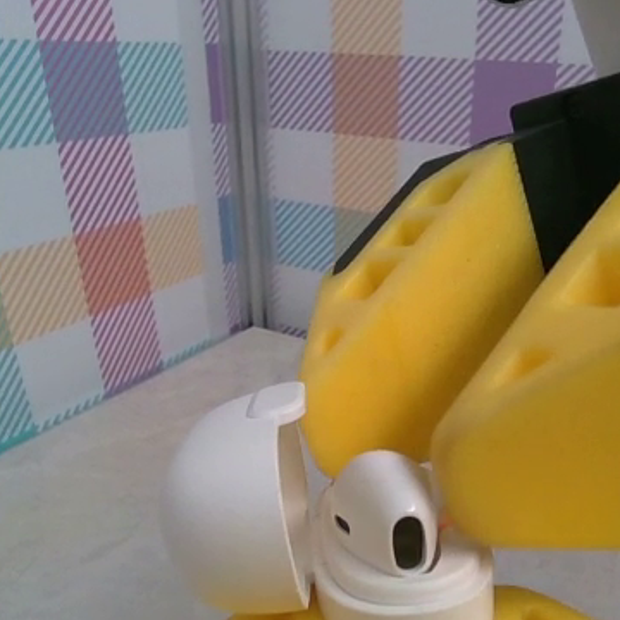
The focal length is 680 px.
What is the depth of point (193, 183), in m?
0.807
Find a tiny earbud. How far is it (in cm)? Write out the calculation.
Location: (381, 505)
Endpoints: (382, 452), (382, 570)
Apparent span = 570 - 452 = 118 px
Actual span: about 1.3 cm
Depth = focal length * actual span / apparent span = 680 * 1.3 / 118 = 7.5 cm
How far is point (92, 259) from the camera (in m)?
0.698
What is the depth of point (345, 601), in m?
0.071
